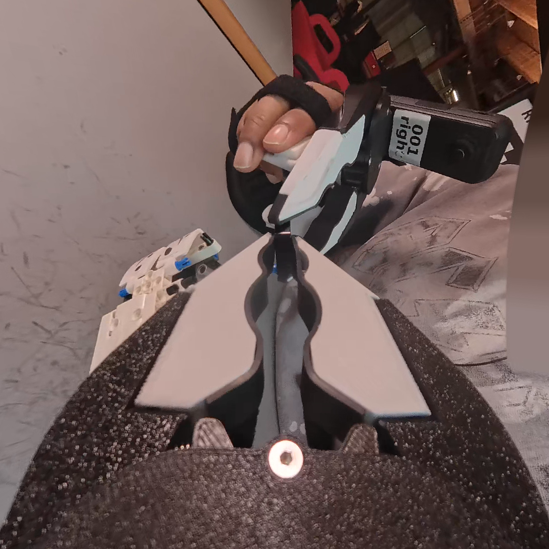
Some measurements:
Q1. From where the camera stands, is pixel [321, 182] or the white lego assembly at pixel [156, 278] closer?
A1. pixel [321, 182]

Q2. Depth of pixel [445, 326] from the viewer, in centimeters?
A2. about 23.9 cm

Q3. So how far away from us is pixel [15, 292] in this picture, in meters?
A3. about 0.167 m

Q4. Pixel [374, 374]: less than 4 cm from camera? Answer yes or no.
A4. no

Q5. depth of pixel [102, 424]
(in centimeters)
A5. about 6.2 cm

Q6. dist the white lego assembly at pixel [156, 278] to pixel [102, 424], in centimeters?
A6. about 12.5 cm

